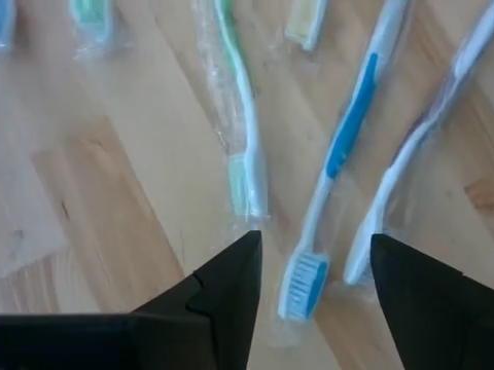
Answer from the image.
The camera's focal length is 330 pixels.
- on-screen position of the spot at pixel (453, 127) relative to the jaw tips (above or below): above
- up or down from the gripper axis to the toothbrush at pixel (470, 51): up
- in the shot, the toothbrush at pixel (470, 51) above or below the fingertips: above
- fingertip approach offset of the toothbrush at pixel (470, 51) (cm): 12.0
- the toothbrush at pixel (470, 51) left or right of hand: right
